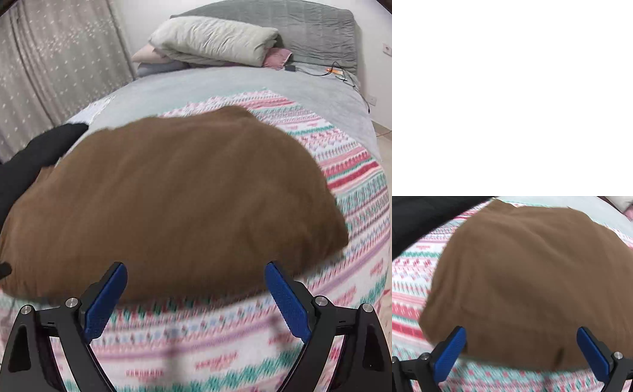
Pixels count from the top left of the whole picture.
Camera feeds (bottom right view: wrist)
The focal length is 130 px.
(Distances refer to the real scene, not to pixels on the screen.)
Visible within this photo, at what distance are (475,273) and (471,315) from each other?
0.052 m

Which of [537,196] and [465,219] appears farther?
[537,196]

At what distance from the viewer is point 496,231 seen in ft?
0.624

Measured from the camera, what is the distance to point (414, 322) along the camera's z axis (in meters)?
0.148

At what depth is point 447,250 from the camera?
0.160m

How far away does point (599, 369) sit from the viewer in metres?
0.064

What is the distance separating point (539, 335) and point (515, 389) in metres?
0.079

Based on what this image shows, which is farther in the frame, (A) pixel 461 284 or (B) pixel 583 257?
(B) pixel 583 257

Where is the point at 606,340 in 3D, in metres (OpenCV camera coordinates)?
(0.131, 0.067, 0.142)

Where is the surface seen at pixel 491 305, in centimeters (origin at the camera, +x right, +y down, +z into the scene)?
(-2.3, 1.2, 13.8)

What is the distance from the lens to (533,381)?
142 mm

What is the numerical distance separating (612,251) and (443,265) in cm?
32.8

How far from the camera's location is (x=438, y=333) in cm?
11.6

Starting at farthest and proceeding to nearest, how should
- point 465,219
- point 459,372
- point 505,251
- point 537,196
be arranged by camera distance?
point 537,196 → point 465,219 → point 505,251 → point 459,372

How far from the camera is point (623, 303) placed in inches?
6.79

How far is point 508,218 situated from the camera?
22.3cm

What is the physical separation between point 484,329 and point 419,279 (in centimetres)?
15.1
